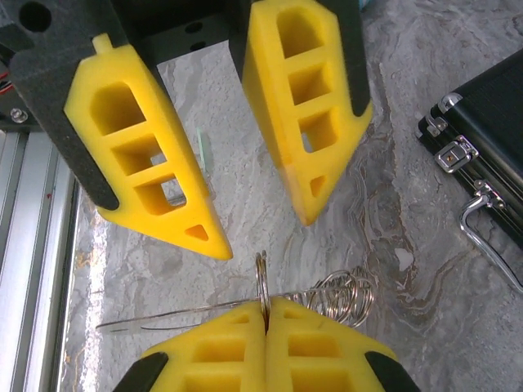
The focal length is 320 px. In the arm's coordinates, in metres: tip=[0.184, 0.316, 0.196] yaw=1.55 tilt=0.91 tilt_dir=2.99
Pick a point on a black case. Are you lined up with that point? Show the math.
Black case: pixel (471, 132)
Going straight down, the gripper lands at: (228, 340)
Offset right in the image ≈ 0.217 m
Offset up in the image ≈ 0.174 m
Image right, in the arm's axes = (cos(yaw), sin(yaw)) = (cos(1.55), sin(1.55)) = (0.021, 1.000)
Image up, in the arm's axes = (-sin(yaw), cos(yaw)) = (-1.000, 0.021)
Move = offset right · image right + offset up · image up = 0.217 · (0.021, 1.000) + 0.174 · (-1.000, 0.021) = (-0.169, 0.221) m
Target = tip + move = (0.184, 0.316) + (-0.169, 0.221) = (0.015, 0.537) m
Distance to move = √((-0.169)² + 0.221²) = 0.278 m
Lined up (within 0.02 m)? 0.278 ≥ 0.02, so no
